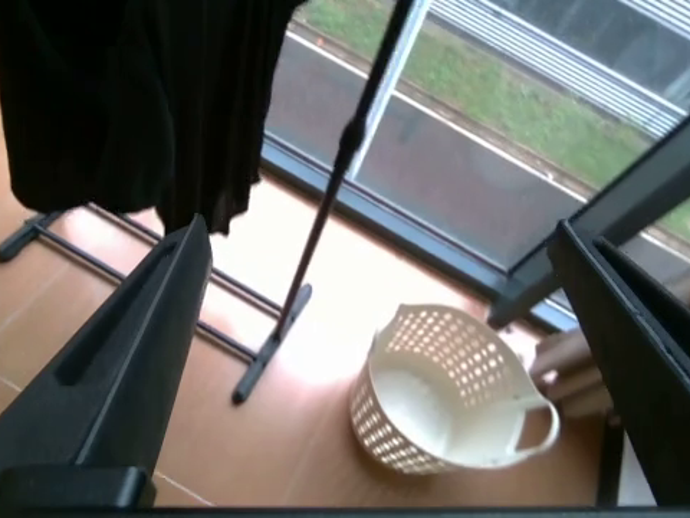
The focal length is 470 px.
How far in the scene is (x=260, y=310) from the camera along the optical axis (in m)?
1.391

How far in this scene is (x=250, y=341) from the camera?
133.7 centimetres

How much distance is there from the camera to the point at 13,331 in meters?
1.176

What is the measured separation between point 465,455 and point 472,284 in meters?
0.622

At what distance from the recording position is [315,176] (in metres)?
1.643

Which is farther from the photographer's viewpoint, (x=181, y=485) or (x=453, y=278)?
(x=453, y=278)

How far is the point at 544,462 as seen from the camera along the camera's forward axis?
1.418 m

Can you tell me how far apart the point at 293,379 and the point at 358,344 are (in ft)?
0.759

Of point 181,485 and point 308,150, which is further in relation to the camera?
point 308,150

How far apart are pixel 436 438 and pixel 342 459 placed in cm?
27.7

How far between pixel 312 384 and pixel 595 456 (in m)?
0.958

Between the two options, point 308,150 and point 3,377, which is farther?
point 308,150

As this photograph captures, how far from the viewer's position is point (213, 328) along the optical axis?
129.9 cm

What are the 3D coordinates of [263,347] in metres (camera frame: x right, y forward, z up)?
(-0.235, 1.316, -0.253)

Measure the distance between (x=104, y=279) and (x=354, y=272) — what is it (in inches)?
29.85

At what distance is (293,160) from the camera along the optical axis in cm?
165.3

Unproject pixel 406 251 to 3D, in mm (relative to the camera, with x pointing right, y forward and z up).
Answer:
(214, 1664, 26)

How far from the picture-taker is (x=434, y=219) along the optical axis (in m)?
1.733

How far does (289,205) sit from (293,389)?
0.634m

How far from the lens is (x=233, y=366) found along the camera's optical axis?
4.253 feet

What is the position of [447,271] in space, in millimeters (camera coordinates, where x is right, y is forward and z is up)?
(360, 1646, -45)
